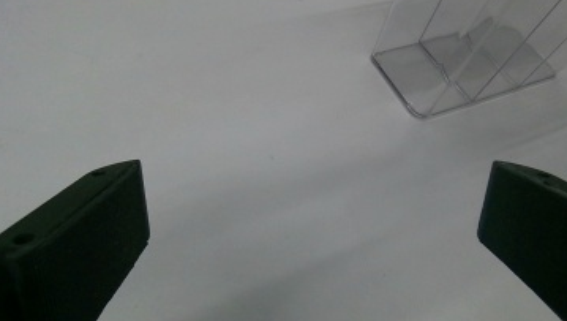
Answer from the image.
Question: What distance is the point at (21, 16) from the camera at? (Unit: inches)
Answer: About 8.7 in

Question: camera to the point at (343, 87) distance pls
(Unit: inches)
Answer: About 8.4 in

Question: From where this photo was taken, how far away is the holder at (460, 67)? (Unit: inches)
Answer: About 7.0 in

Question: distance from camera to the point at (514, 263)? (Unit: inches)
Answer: About 3.2 in

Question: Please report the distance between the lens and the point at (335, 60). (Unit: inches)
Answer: About 8.9 in

